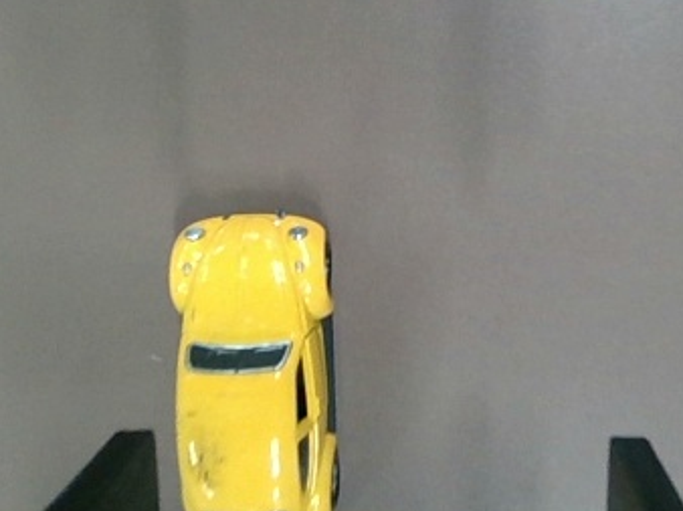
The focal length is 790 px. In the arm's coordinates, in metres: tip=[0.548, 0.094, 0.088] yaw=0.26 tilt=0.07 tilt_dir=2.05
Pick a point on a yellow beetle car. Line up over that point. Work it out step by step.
Yellow beetle car: pixel (249, 281)
Spot straight below the gripper: (409, 341)
Error right in the image ≈ -0.044 m
Error up in the image ≈ 0.025 m
Image right, in the arm's axes = (cos(yaw), sin(yaw)) = (cos(0.26), sin(0.26)) = (0.966, 0.257)
Image up, in the arm's axes = (-sin(yaw), cos(yaw)) = (-0.257, 0.966)
Move = error right × image right + error up × image up = -0.044 × (0.966, 0.257) + 0.025 × (-0.257, 0.966) = (-0.049, 0.013) m
Target = tip + move = (0.548, 0.094) + (-0.049, 0.013) = (0.499, 0.107) m
Length of the move = √((-0.049)² + 0.013²) = 0.051 m
Already lined up (within 0.02 m)? 0.051 ≥ 0.02, so no
